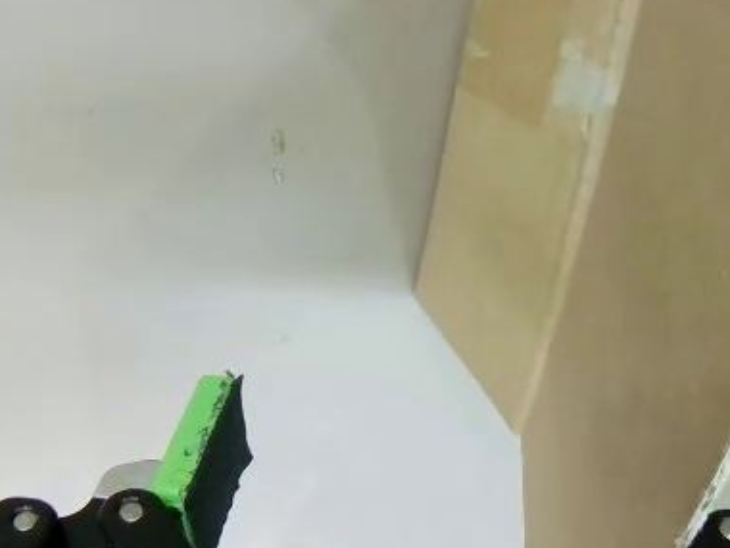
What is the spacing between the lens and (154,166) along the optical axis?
259mm

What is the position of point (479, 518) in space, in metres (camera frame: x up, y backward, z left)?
(-0.156, -0.423, -0.072)

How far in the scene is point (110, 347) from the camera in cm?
28.8

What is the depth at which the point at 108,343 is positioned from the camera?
288 mm

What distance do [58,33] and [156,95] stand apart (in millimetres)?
44

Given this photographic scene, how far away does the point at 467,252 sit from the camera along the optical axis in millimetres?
251

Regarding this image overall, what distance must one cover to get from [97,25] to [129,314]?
0.394 ft

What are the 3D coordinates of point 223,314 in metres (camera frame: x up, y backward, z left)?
(-0.018, -0.299, 0.061)

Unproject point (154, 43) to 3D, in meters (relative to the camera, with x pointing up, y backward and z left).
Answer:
(0.083, -0.237, 0.077)

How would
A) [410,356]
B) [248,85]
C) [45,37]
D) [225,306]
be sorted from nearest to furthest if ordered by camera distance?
1. [45,37]
2. [248,85]
3. [225,306]
4. [410,356]

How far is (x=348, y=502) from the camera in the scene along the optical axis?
37.8 centimetres

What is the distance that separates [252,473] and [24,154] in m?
0.195

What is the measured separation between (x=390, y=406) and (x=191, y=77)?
0.193 metres

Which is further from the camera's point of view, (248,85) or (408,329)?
(408,329)

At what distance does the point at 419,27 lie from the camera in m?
0.266

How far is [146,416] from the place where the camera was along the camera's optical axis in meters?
0.310

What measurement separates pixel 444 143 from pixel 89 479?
0.763 feet

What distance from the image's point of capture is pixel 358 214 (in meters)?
0.296

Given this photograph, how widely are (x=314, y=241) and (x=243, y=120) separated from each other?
0.062 meters

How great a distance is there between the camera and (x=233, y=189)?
27.4 cm

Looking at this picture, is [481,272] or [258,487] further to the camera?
[258,487]

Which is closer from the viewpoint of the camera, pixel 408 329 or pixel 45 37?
pixel 45 37

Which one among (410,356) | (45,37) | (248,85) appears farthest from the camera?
(410,356)
